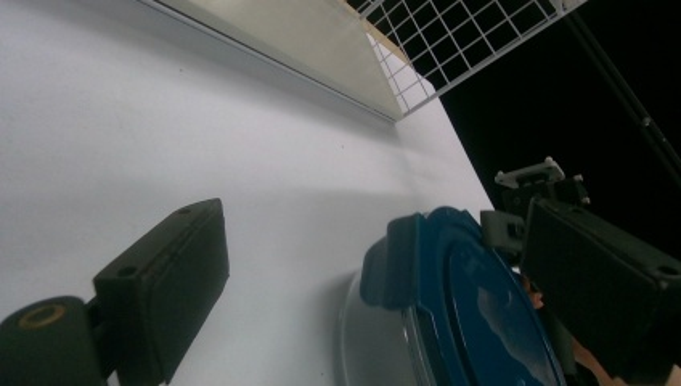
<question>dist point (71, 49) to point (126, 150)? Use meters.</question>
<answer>I'd say 0.047 m.</answer>
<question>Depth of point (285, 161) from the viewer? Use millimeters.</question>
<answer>215 mm, roughly.</answer>
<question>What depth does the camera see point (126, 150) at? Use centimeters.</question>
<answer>Somewhere near 13.9 cm.</answer>
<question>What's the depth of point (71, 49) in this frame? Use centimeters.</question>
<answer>I'd say 14.0 cm.</answer>
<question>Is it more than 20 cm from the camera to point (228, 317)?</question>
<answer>nope</answer>
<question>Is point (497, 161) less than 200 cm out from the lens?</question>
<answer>yep</answer>
